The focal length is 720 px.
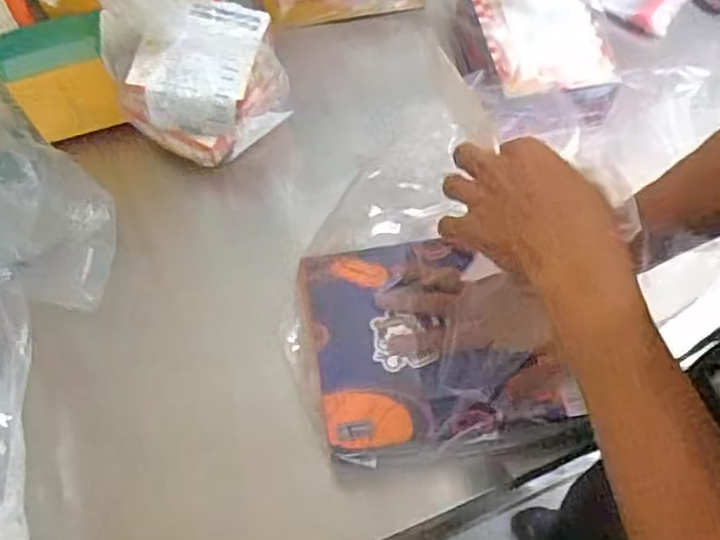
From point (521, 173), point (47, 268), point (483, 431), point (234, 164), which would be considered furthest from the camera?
point (234, 164)

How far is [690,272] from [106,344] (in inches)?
20.24

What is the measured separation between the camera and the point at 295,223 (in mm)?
700

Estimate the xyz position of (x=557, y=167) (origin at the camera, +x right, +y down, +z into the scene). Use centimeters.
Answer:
(12.4, -6.4, 45.3)

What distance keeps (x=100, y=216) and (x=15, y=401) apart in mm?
197

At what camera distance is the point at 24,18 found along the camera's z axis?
67.2cm

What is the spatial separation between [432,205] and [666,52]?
1.131ft

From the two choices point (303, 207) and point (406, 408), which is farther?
point (303, 207)

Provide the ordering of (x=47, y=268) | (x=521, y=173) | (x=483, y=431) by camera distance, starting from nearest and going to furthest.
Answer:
(x=521, y=173) < (x=483, y=431) < (x=47, y=268)

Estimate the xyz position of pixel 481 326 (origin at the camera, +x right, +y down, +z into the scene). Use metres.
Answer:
(0.096, 0.045, 0.572)

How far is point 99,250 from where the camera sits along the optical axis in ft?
2.090

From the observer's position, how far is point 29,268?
2.100ft

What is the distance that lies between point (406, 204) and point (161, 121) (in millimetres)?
242

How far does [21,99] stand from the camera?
26.37 inches

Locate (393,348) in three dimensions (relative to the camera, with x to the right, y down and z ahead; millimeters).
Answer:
(27, 63, 574)

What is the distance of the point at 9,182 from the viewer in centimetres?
64.6

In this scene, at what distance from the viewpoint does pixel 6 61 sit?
2.150 feet

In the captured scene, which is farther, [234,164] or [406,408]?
[234,164]

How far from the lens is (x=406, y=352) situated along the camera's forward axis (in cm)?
57.2

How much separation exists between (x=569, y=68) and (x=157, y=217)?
435 millimetres

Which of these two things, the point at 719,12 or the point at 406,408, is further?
the point at 719,12

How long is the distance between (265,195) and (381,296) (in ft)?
0.666

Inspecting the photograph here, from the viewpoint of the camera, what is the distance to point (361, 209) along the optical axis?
0.671m
